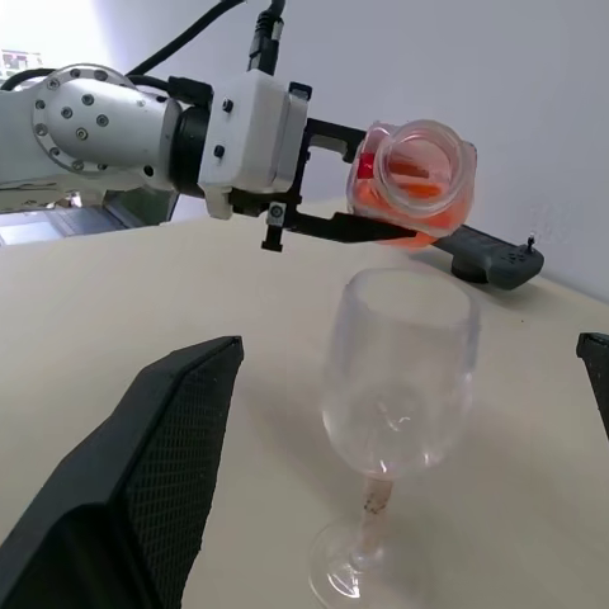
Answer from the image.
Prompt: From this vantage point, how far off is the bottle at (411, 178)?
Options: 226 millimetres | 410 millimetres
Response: 226 millimetres

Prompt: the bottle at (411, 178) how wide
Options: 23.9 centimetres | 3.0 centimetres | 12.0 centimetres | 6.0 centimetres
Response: 6.0 centimetres

